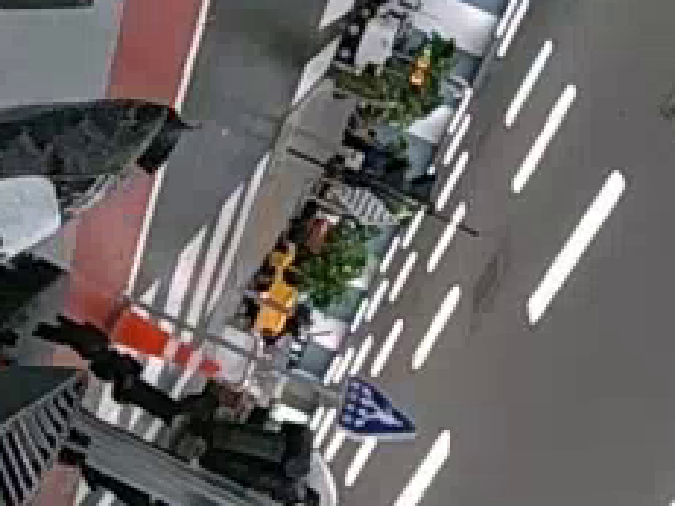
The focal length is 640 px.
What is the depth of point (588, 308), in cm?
380.0
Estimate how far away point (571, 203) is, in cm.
476.4
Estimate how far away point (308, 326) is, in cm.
912.6
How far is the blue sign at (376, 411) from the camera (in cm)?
380.3
